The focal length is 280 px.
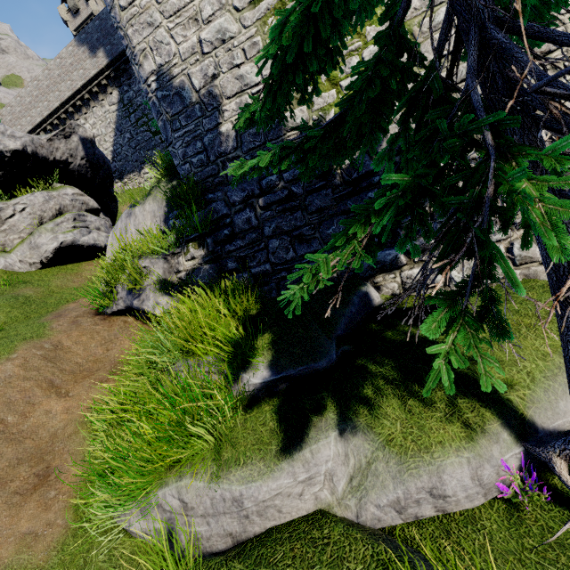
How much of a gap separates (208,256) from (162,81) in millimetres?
3888

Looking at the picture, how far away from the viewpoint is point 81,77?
20.5 metres

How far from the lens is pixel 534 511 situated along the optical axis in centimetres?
274

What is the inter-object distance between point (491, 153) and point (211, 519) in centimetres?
412

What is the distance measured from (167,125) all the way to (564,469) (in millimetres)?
8370

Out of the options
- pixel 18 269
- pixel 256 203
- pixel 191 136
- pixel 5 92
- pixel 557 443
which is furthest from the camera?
pixel 5 92

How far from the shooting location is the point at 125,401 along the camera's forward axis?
4387 millimetres

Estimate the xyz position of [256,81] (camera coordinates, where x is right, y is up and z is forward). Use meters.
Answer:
(-0.55, 3.99, 5.59)

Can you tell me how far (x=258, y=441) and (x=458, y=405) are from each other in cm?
232

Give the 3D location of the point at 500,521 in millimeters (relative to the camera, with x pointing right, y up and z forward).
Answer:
(2055, -2259, 2723)

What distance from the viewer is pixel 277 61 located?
2471 millimetres

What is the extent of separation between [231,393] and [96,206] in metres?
12.8

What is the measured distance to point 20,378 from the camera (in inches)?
206

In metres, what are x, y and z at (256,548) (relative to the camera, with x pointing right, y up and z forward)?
(-0.29, -2.64, 2.86)

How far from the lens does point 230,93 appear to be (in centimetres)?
582

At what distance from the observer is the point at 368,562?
240cm

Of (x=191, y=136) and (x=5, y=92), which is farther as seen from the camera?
(x=5, y=92)

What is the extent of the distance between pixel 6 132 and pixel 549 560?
17.5 metres

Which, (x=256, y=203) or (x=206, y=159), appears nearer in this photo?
(x=256, y=203)

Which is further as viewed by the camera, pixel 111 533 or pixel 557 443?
pixel 111 533

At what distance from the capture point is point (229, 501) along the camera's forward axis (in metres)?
3.11

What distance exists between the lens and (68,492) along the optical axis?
3893 millimetres

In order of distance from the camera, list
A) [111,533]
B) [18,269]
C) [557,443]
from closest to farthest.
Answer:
[557,443]
[111,533]
[18,269]
